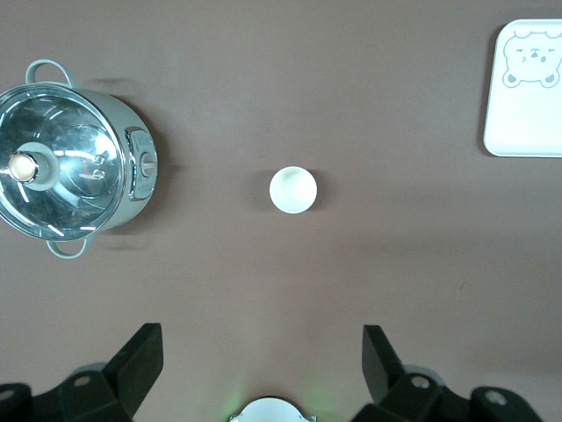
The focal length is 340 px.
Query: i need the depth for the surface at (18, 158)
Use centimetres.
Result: 46.3 centimetres
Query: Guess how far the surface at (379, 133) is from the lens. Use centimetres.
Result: 61.1 centimetres
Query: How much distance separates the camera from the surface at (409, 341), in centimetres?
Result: 68.5 centimetres
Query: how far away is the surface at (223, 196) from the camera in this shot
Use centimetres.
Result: 65.0 centimetres
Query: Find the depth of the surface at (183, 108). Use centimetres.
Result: 62.2 centimetres
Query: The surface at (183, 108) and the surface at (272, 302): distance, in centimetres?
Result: 41.1 centimetres
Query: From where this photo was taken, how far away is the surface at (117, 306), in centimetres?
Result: 70.8 centimetres
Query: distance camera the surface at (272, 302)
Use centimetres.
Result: 68.6 centimetres
